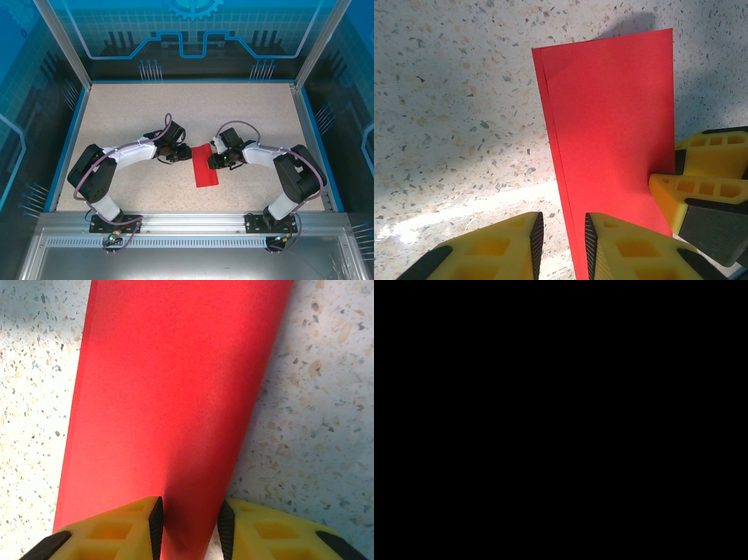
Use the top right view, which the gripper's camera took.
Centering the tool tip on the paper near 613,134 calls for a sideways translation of 3.3 cm to the right.
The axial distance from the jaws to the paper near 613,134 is 7.3 cm.
